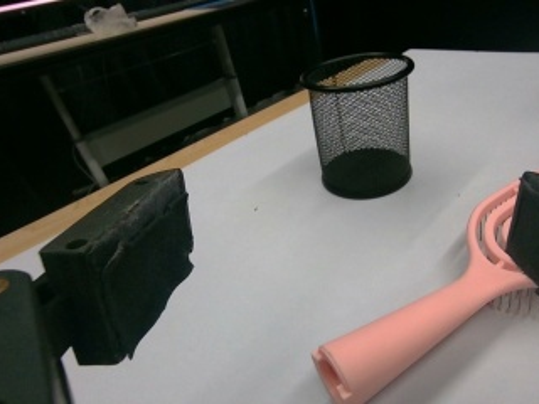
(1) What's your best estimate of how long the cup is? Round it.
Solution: 0.13 meters
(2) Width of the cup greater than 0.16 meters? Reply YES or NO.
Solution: NO
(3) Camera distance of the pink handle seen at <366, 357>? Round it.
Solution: 0.16 meters
